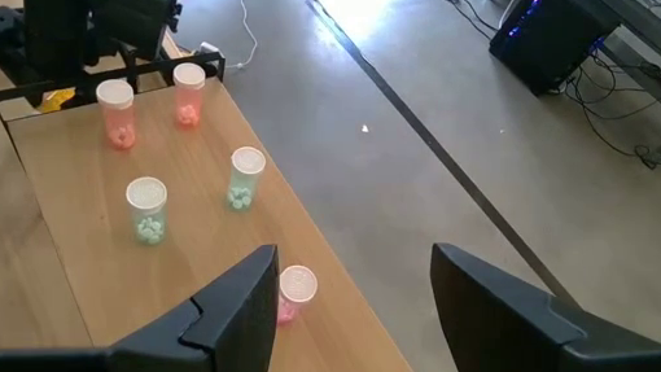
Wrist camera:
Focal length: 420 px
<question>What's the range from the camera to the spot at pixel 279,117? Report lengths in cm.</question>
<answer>185.4 cm</answer>
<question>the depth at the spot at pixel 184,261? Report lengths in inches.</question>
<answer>13.1 in</answer>
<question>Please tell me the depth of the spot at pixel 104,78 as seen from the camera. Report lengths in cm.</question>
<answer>40.6 cm</answer>
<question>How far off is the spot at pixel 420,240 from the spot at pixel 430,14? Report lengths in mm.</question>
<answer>1725 mm</answer>
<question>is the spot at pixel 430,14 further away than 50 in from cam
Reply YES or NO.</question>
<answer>YES</answer>
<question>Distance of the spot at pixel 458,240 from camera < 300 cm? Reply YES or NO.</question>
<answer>YES</answer>
